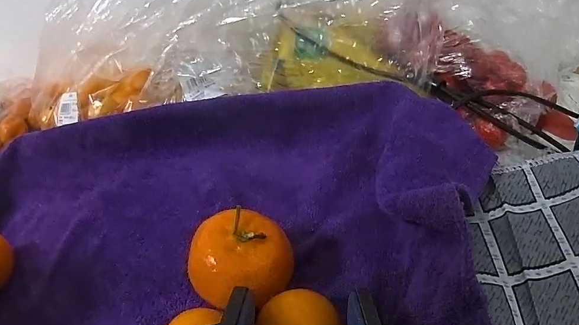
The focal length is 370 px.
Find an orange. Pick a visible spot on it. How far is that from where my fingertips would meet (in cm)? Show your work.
Where the fingertips would meet: at (303, 306), depth ≈ 12.9 cm
Orange: at (239, 247), depth ≈ 13.3 cm
Forward = object depth − fingertip depth = 13.3 − 12.9 = 0.4 cm
Right of the fingertips ≈ -2.4 cm
Down from the fingertips ≈ -2.1 cm
Total distance = √(forward² + right² + down²) = √(0.4² + (-2.4)² + (-2.1)²) = 3.2 cm
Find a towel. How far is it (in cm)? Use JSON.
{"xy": [371, 175], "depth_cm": 19.5}
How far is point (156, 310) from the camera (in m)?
0.157
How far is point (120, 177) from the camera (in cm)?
23.7
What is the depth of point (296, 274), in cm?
16.2
